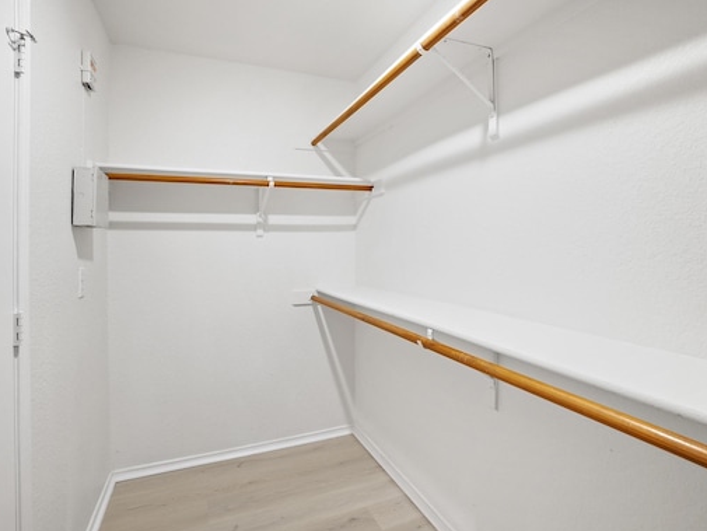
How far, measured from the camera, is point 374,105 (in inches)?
75.1

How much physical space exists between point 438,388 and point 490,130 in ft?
3.62

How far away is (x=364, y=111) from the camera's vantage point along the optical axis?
78.1 inches

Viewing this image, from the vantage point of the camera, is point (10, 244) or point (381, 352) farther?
point (381, 352)

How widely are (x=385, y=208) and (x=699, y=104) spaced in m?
1.48

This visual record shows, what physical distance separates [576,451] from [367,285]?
152 centimetres

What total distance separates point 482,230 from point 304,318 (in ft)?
4.60

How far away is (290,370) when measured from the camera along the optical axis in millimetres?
2434

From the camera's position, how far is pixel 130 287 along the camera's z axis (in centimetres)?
211

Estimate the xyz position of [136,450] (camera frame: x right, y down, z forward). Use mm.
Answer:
(-1228, 1051, 2130)

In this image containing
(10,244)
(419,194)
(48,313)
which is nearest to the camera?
(10,244)

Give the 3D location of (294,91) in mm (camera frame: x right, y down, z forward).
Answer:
(-372, -1102, 2442)

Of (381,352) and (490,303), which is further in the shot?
(381,352)

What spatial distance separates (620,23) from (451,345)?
3.27 feet

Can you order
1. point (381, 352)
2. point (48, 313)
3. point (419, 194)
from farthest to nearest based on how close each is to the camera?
point (381, 352) → point (419, 194) → point (48, 313)

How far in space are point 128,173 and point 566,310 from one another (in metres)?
1.96

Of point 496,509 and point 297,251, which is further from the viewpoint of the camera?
point 297,251

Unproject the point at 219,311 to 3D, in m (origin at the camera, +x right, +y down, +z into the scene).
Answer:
(-0.81, 0.28, 2.28)

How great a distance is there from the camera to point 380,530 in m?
1.66

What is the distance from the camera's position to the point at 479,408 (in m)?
1.44

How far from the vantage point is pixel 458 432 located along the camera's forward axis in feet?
5.09

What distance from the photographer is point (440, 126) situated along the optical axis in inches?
66.9

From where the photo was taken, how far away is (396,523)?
169 cm
